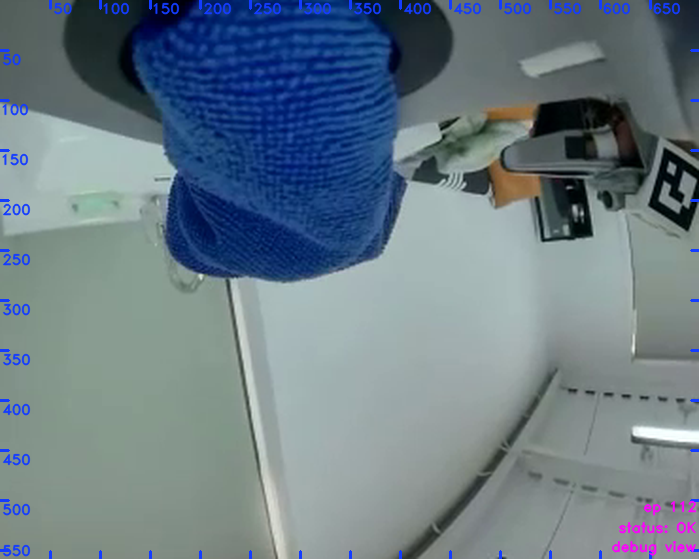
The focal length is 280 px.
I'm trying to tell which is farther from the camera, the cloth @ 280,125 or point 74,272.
Point 74,272.

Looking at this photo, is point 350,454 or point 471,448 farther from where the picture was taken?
Point 471,448.

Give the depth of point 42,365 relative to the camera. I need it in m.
~0.479 m.

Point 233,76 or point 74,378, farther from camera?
Point 74,378.

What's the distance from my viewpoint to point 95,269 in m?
~0.629 m.

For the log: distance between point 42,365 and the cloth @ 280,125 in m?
~0.986 m.

